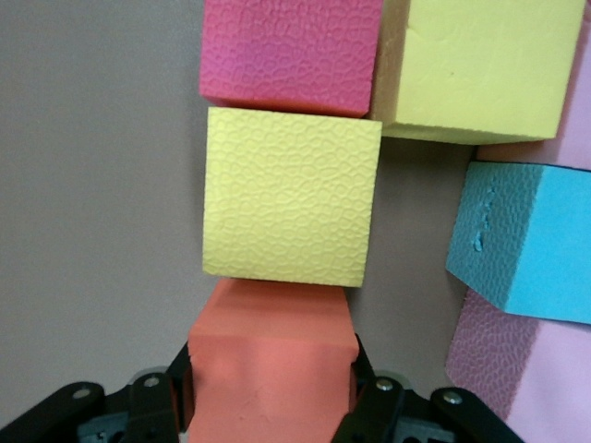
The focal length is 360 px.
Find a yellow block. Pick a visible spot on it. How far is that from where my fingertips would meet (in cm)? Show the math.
Where the fingertips would meet: at (275, 360), depth ≈ 16.4 cm
Yellow block: at (290, 208), depth ≈ 12.6 cm
Forward = object depth - fingertip depth = 12.6 - 16.4 = -3.8 cm
Right of the fingertips ≈ 0.8 cm
Down from the fingertips ≈ -6.8 cm
Straight-line distance = √(forward² + right² + down²) = √((-3.8)² + 0.8² + (-6.8)²) = 7.8 cm
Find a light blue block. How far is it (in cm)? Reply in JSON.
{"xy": [526, 240], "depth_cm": 13.5}
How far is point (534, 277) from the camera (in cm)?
13.7
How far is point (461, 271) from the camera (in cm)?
17.8
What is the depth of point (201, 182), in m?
0.187
